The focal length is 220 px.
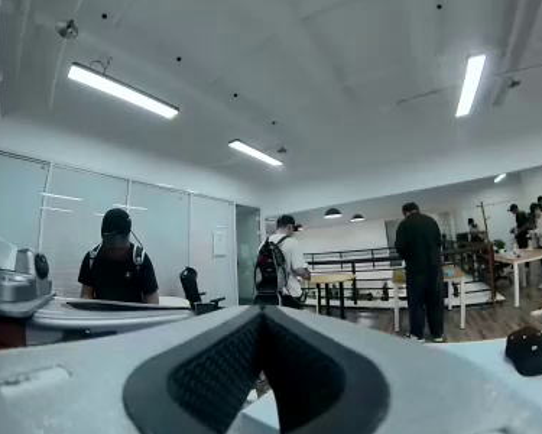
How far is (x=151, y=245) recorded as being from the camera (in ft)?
9.689

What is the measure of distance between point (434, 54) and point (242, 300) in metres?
5.359

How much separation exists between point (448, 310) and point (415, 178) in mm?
2343

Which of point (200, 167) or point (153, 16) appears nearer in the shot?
point (153, 16)

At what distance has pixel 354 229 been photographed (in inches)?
273.80

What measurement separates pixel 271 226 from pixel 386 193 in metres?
2.664

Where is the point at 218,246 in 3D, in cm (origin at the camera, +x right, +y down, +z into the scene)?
(-96.5, 56.0, 398.9)

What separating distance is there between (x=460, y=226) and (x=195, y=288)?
7662 millimetres

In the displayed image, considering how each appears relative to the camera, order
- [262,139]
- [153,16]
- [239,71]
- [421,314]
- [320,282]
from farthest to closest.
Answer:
[262,139] → [320,282] → [239,71] → [421,314] → [153,16]

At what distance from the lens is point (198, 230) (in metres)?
3.678

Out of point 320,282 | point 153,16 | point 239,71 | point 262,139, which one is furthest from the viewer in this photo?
point 262,139

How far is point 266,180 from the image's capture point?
5357mm

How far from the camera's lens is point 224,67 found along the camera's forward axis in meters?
2.504

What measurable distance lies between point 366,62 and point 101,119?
383.1 centimetres

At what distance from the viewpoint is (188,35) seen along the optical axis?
6.391 ft

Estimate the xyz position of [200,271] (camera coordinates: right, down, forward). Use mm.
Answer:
(-1205, 940, 3599)

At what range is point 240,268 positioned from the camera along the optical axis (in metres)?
4.532

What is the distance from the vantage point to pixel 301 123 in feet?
12.824

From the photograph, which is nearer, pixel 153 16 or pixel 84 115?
pixel 153 16

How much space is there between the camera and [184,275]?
291.1cm

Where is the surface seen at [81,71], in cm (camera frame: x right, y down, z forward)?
(-165.2, -123.2, 127.8)

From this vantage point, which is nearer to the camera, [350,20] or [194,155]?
[350,20]

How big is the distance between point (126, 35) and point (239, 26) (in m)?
1.340
